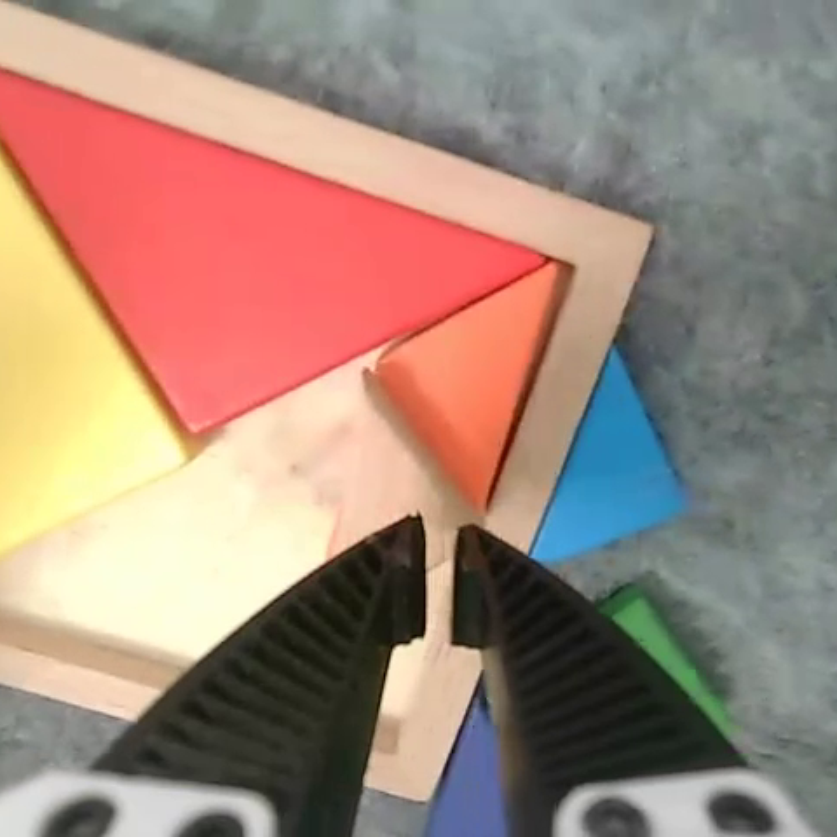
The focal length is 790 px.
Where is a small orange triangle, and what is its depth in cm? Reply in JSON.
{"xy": [476, 393], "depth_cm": 13.6}
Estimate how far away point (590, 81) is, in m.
0.13
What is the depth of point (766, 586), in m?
0.16
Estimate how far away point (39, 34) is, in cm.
12.3
